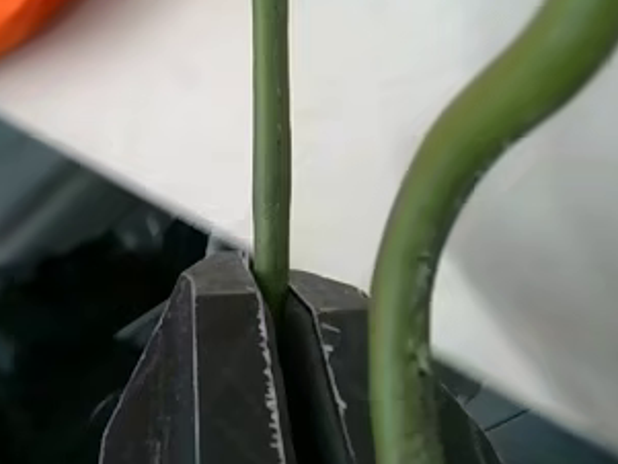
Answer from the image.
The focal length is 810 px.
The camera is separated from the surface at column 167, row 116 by 18.1 cm.
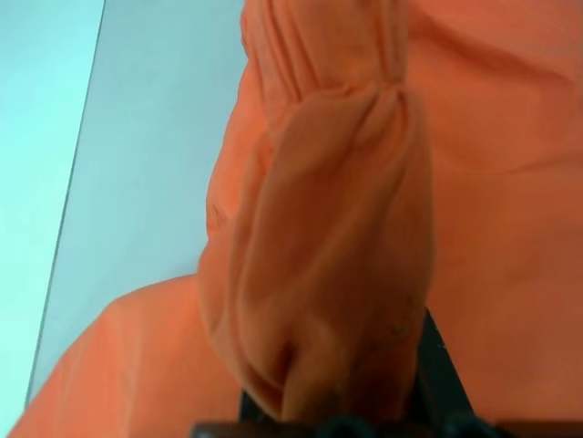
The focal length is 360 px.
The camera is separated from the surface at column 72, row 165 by 33.8 cm.
